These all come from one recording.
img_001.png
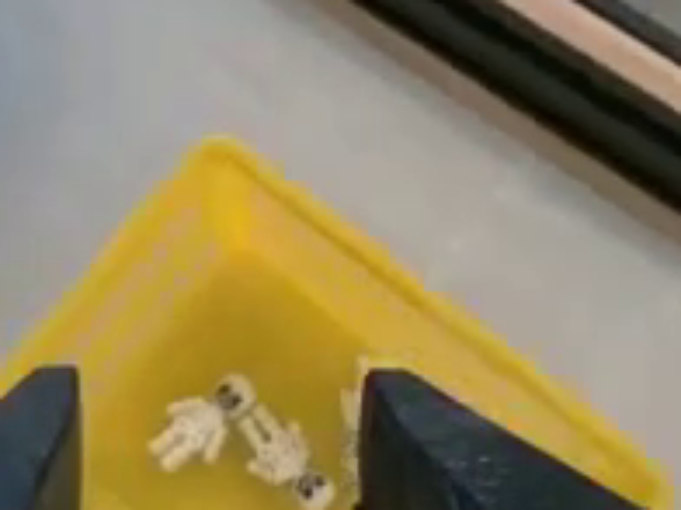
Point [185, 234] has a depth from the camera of 0.330 metres.
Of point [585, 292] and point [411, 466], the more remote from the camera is point [585, 292].
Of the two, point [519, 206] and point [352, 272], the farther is point [519, 206].
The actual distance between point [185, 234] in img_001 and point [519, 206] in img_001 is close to 0.110 metres.
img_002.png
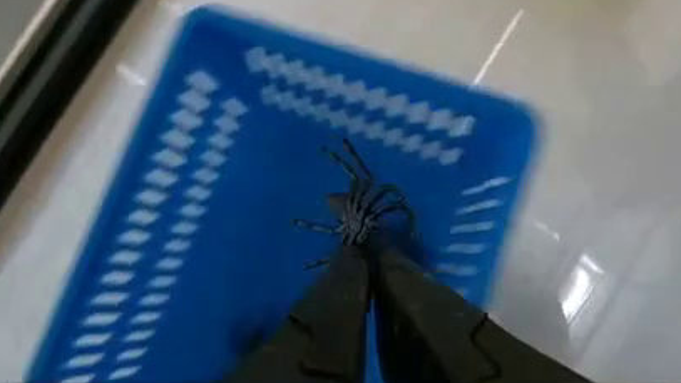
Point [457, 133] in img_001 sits 0.379 metres from the camera.
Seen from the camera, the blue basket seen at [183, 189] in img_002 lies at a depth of 0.195 metres.
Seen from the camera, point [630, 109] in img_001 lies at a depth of 0.365 metres.
